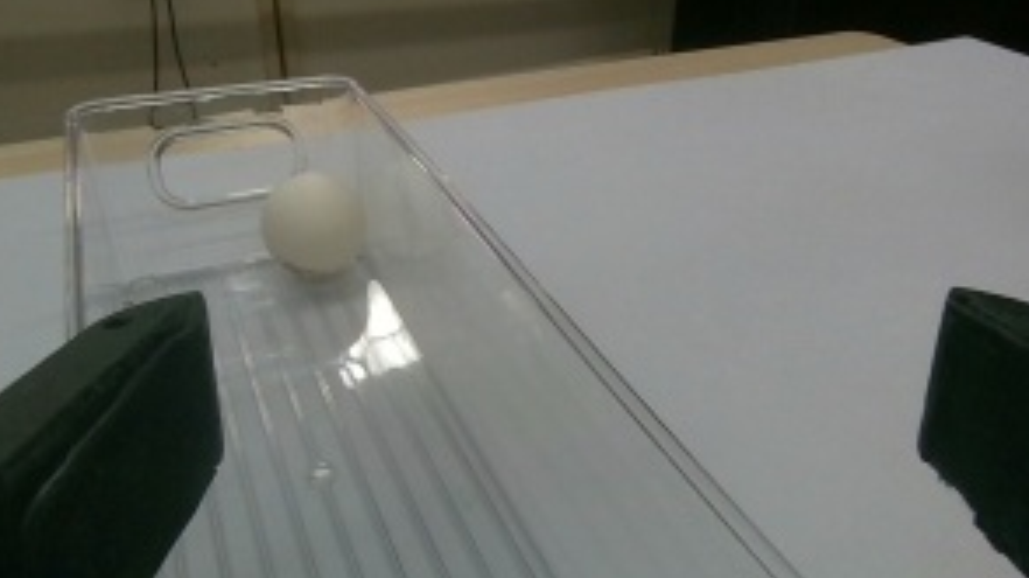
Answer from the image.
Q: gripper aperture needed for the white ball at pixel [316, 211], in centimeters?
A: roughly 3.8 centimeters
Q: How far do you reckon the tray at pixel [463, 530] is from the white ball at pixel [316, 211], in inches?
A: roughly 5.5 inches
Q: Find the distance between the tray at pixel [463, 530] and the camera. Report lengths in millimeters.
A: roughly 204 millimeters
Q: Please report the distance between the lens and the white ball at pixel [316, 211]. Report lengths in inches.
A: roughly 11.4 inches
